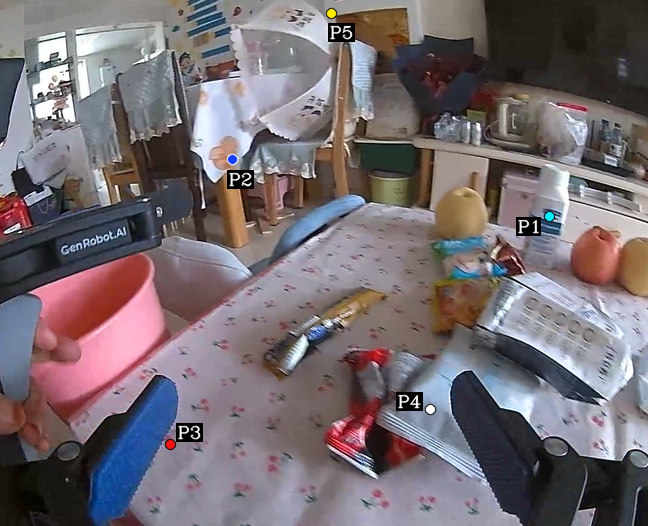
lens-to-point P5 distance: 153 cm
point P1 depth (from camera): 36 cm
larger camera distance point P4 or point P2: point P2
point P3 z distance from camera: 20 cm
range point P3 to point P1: 47 cm
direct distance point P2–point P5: 106 cm
